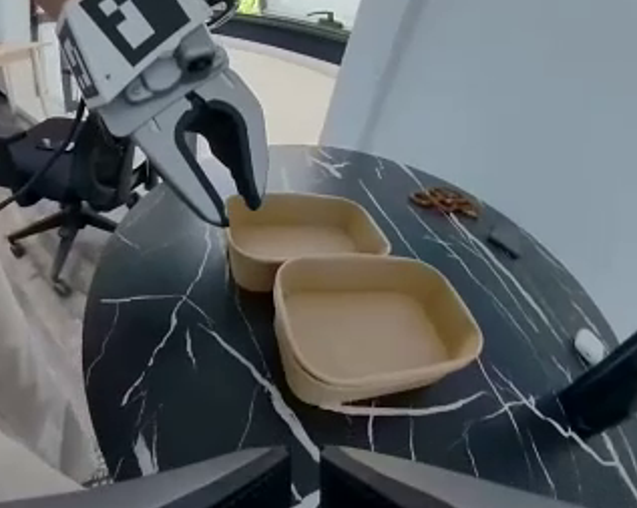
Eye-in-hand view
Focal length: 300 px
1. What's the depth of point (242, 478) in this frame in cm? Number only.
7.0
2. How far is the black marble tabletop at pixel (181, 346) from me, looking through this camera in cm? Number only.
21.7
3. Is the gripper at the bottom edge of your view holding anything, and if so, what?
Nothing that can be seen
4. So how far away from us is point (418, 89) in this picture in cm? Number only.
66.1
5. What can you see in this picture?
A robot gripper reaches toward open tan containers on a dark, white-veined table, with a few small items to the right and an office chair in the background.
6. If I drew a straight line from point (205, 426) to the black marble tabletop at pixel (181, 346), how long would it be in cm? Number only.
6.9
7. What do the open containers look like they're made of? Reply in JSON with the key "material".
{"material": "brown paper or cardboard"}
